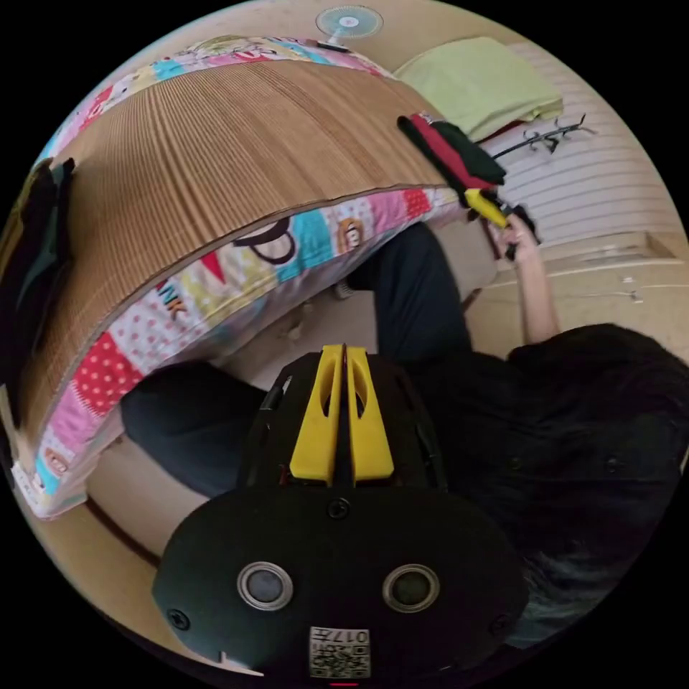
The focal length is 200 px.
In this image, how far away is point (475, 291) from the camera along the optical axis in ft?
4.769

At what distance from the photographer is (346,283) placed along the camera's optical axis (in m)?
0.804

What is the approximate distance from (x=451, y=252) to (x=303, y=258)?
1542 mm

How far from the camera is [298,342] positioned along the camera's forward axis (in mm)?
870

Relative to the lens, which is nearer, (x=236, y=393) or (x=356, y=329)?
(x=236, y=393)

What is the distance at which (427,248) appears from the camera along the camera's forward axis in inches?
16.13

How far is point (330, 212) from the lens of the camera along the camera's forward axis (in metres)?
0.278

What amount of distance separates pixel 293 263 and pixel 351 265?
0.611 feet

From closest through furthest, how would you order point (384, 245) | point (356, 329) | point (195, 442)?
point (195, 442)
point (384, 245)
point (356, 329)

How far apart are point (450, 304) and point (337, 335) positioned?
62.1 cm

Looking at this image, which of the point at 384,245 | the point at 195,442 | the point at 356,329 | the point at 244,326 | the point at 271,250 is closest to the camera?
the point at 195,442

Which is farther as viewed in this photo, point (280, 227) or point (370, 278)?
point (370, 278)

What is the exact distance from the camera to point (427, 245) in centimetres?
41.1

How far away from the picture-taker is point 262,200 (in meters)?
0.223

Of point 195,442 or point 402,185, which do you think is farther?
point 402,185

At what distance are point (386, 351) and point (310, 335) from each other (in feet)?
1.658

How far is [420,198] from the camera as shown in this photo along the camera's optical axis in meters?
0.387

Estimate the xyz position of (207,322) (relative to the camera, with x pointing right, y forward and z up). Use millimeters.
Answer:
(-182, 225, 36)

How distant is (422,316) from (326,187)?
0.997 ft

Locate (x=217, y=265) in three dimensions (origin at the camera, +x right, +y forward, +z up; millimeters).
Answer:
(-161, 206, 104)

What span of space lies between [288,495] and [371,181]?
18.02 inches

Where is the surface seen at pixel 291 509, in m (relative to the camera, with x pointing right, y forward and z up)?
(-0.015, 0.045, -0.044)

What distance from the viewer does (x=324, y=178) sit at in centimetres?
26.8
